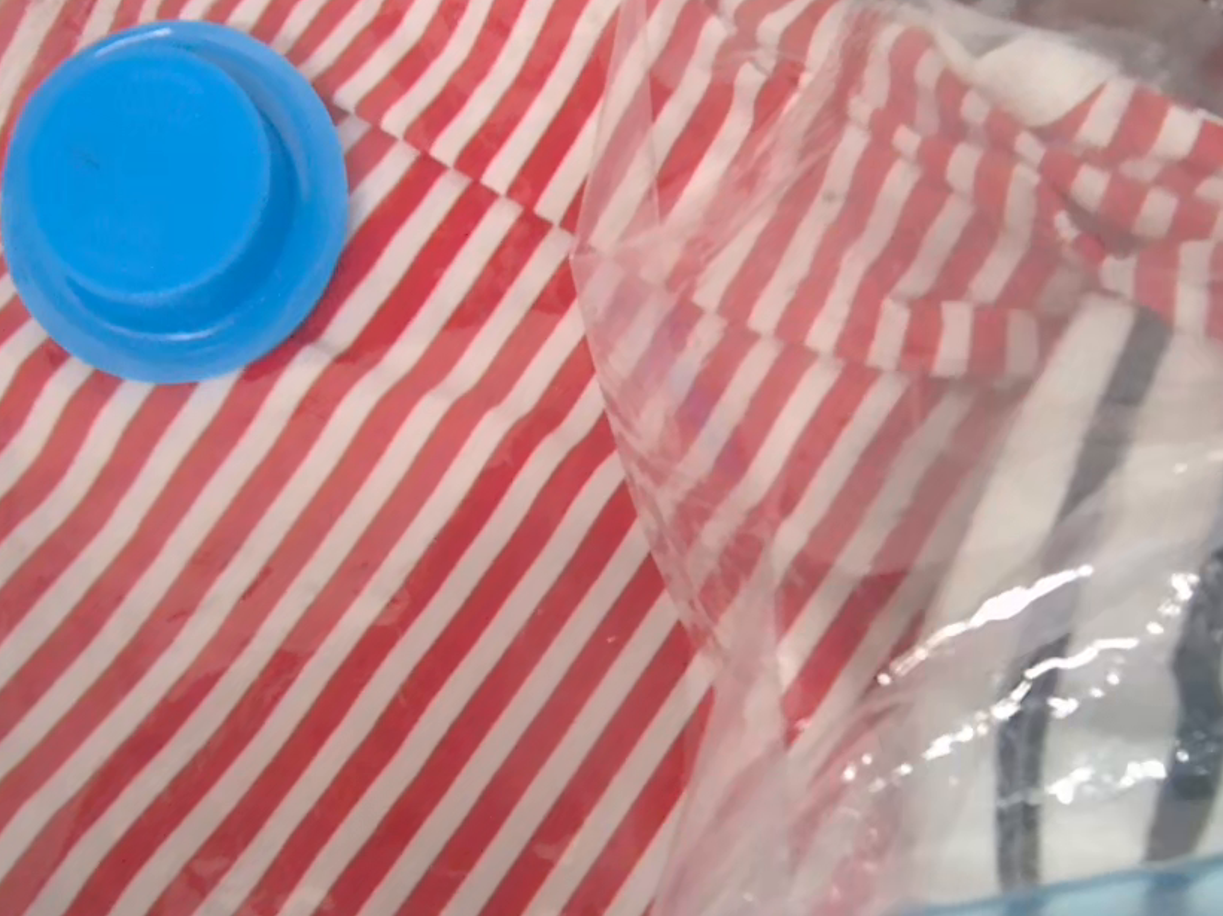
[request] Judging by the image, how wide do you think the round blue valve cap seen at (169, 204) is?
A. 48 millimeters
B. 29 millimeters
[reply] A. 48 millimeters
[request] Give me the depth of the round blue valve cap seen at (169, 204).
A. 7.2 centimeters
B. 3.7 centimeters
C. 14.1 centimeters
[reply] C. 14.1 centimeters
